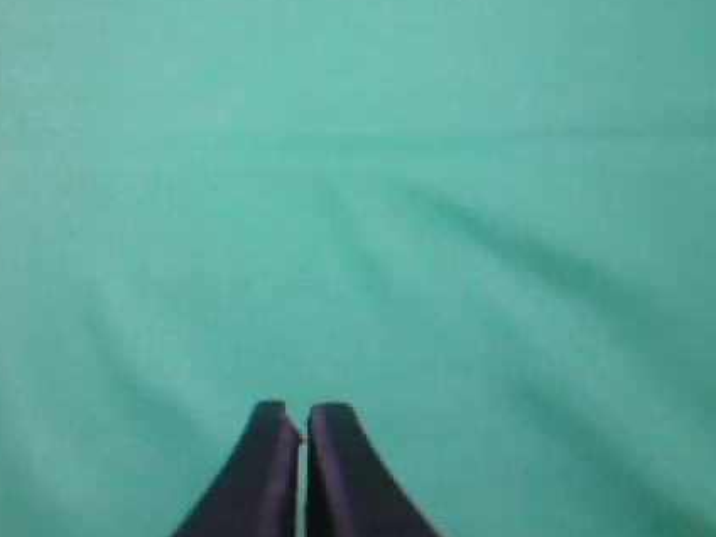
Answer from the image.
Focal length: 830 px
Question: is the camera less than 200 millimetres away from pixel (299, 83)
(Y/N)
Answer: N

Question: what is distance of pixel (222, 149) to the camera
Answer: 346 millimetres

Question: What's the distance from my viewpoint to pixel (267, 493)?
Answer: 89 millimetres

